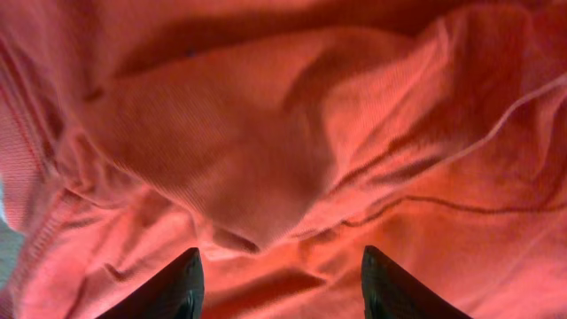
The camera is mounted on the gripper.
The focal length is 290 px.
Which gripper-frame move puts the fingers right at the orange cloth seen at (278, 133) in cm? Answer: 0.1 left, 3.8 up and 1.8 forward
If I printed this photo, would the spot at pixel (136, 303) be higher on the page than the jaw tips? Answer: no
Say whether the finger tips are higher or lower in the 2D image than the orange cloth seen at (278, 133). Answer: lower
